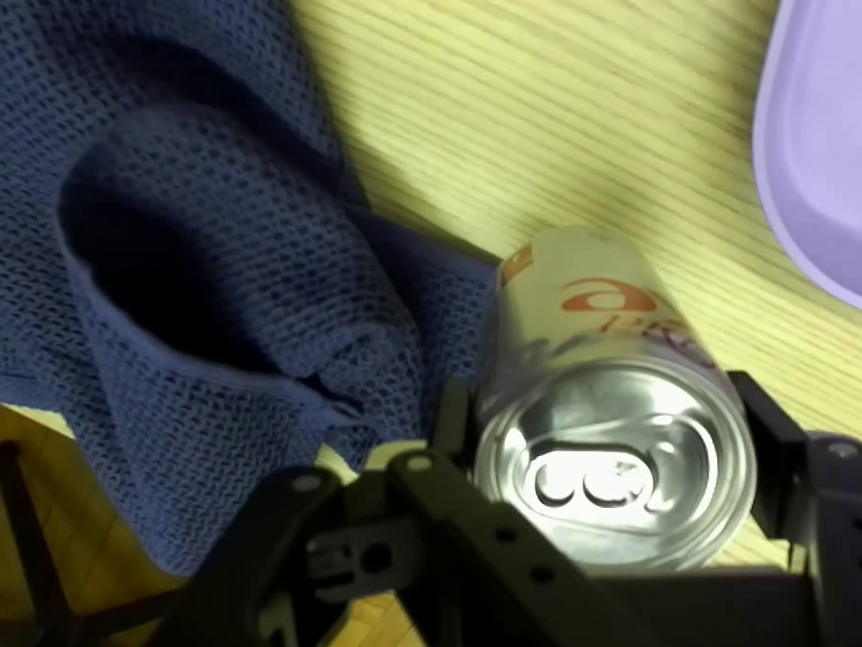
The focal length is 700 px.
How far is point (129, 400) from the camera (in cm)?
22.9
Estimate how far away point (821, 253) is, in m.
0.221
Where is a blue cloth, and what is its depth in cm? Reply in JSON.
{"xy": [195, 305], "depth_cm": 23.6}
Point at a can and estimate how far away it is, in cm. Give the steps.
Pixel: (613, 454)
Endpoints: (475, 396), (740, 402)
Span in pixels = √((740 − 475)² + (402 − 396)²) = 265 px
True span ≈ 5.2 cm
Distance from the camera = focal length × true span ÷ span in pixels = 700 × 5.2 ÷ 265 = 13.7 cm
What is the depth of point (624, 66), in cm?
22.7
